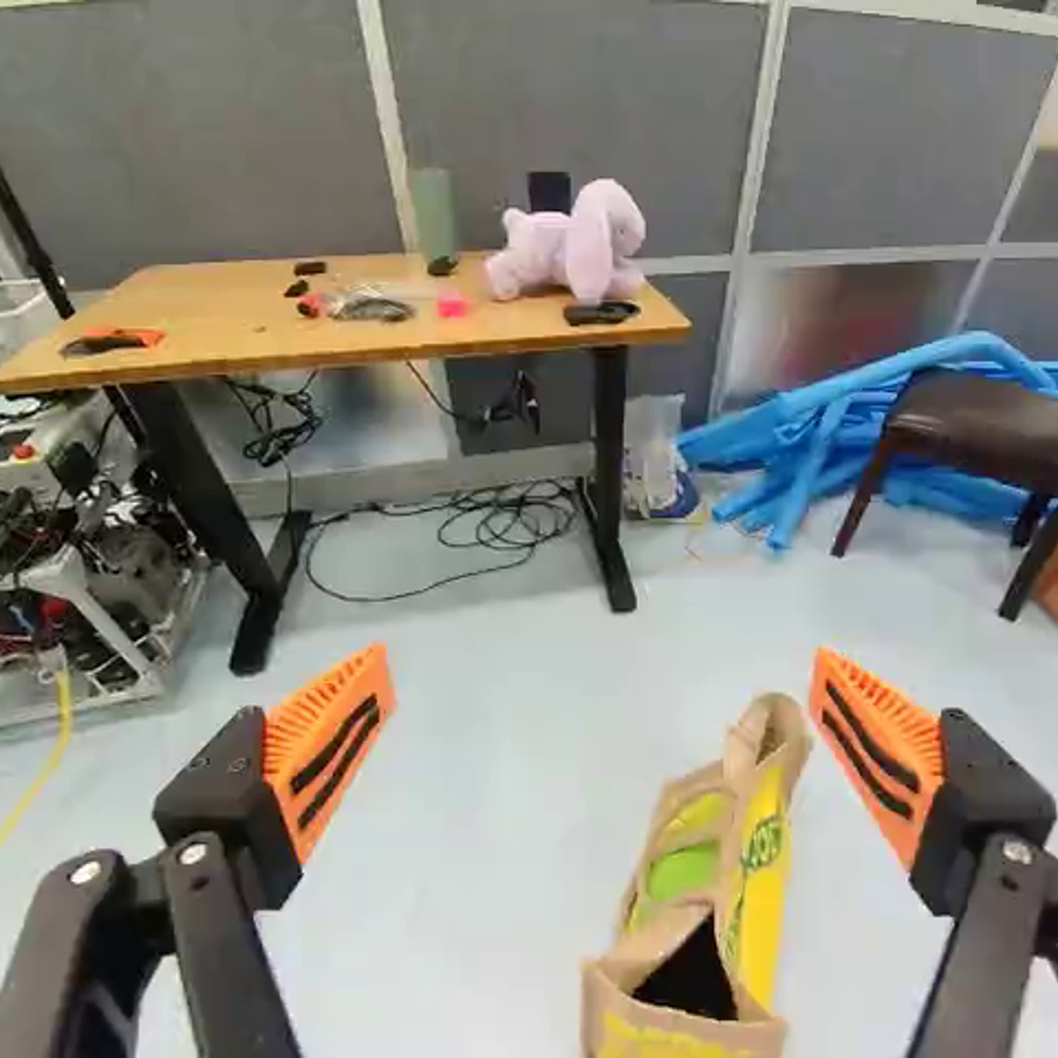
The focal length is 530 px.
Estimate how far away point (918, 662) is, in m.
1.220
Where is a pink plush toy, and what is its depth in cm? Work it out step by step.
Location: (600, 241)
Edge pixels: (505, 242), (642, 242)
Size in pixels = 642 − 505 = 137 px
Real size ≈ 23.5 cm
Distance = focal length × real size / size in pixels = 530 × 23.5 / 137 = 90.9 cm
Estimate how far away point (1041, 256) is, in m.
1.633
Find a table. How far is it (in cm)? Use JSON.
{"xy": [208, 329], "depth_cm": 80.2}
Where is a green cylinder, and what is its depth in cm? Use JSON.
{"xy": [437, 214], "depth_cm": 99.9}
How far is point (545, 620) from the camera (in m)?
1.305
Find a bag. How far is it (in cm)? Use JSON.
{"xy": [754, 847], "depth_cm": 71.3}
